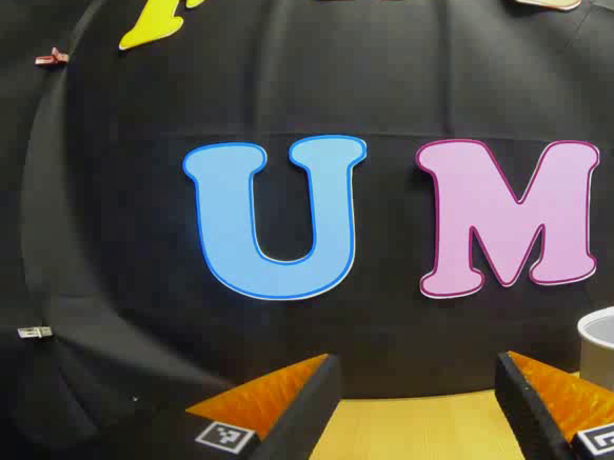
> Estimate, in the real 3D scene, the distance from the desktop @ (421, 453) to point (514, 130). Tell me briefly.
roughly 0.646m
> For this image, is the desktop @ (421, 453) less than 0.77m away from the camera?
yes
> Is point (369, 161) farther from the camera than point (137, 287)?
no
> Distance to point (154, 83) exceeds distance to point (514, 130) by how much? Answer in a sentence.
I'd say 0.133m.
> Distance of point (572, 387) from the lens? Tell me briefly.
0.082m.
